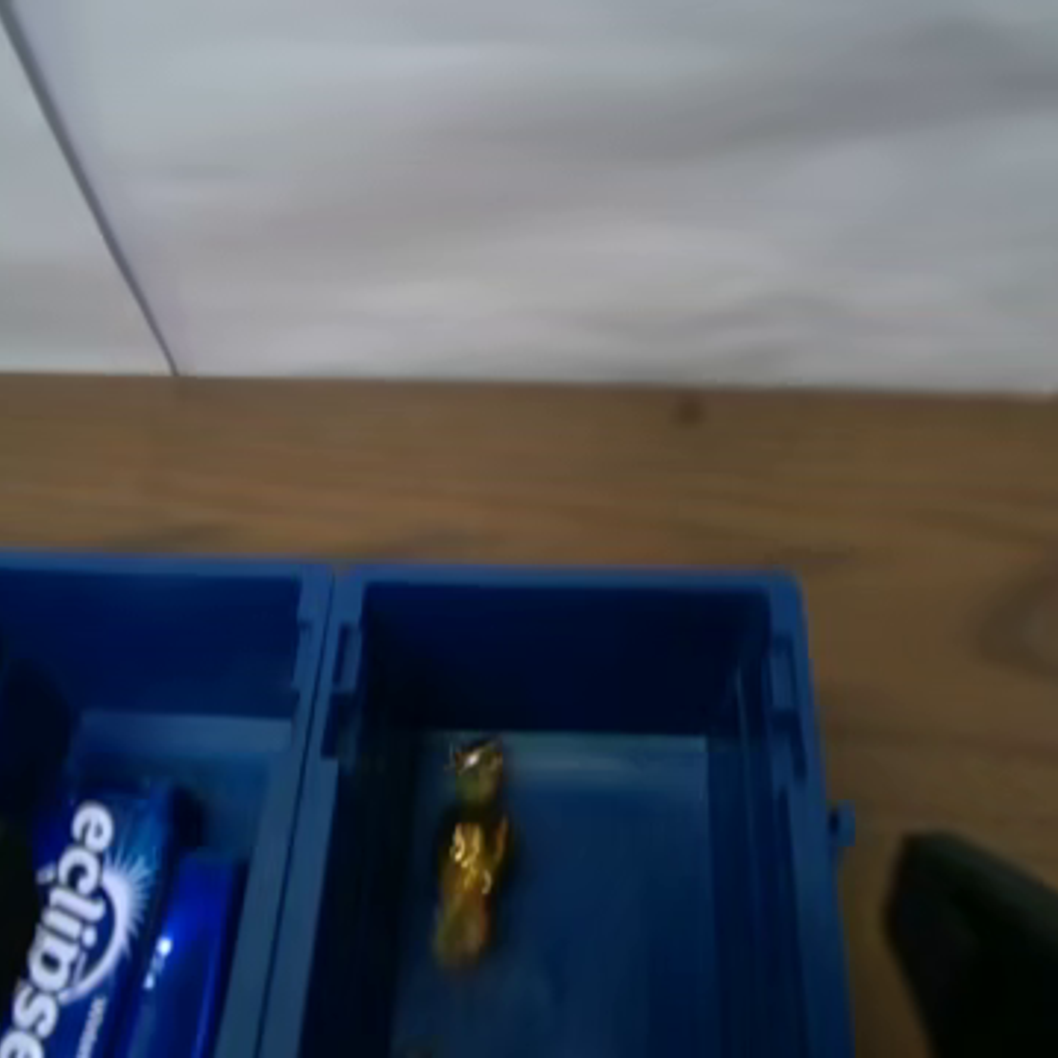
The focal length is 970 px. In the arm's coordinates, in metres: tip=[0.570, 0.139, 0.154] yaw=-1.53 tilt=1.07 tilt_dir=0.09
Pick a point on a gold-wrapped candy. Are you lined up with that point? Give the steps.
Gold-wrapped candy: at (471, 853)
Where the gripper would land if it went straight down: (522, 1018)
Offset right in the picture ≈ -0.013 m
Offset up in the picture ≈ 0.035 m
Picture right, in the arm's axes = (cos(yaw), sin(yaw)) = (cos(-1.53), sin(-1.53)) = (0.041, -0.999)
Picture up, in the arm's axes = (-sin(yaw), cos(yaw)) = (0.999, 0.041)
Move = offset right * picture right + offset up * picture up = -0.013 * (0.041, -0.999) + 0.035 * (0.999, 0.041) = (0.034, 0.014) m
Goal = tip + move = (0.570, 0.139) + (0.034, 0.014) = (0.604, 0.153) m
Distance to move = sqrt(0.034^2 + 0.014^2) = 0.037 m
Lined up (within 0.02 m)? 0.037 >= 0.02, so no
